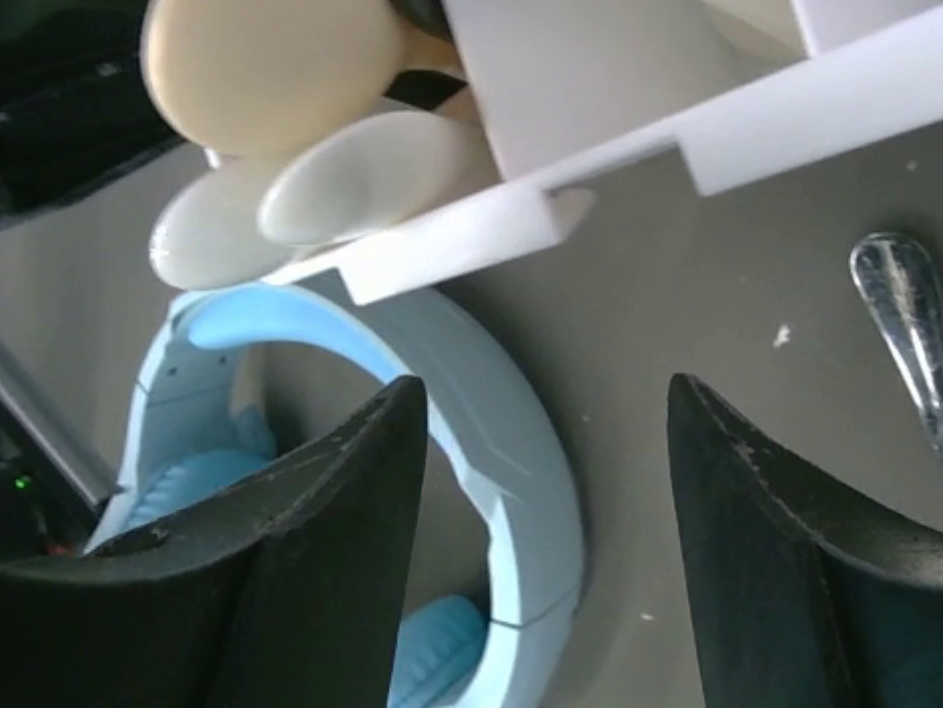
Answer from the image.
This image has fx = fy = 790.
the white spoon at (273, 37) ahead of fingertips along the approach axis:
0.02 metres.
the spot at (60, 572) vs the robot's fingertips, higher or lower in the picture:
Lower.
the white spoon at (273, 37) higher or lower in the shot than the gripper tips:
Higher.
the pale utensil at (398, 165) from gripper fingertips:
0.05 metres.
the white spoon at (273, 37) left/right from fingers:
Left: 0.04 metres.
